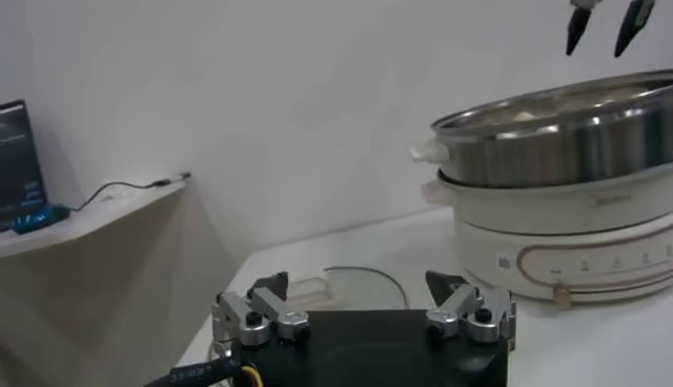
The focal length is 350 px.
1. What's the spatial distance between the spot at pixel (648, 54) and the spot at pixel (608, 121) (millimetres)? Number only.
590
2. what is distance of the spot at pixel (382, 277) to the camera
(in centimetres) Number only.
56.3
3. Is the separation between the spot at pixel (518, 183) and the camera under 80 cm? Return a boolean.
true
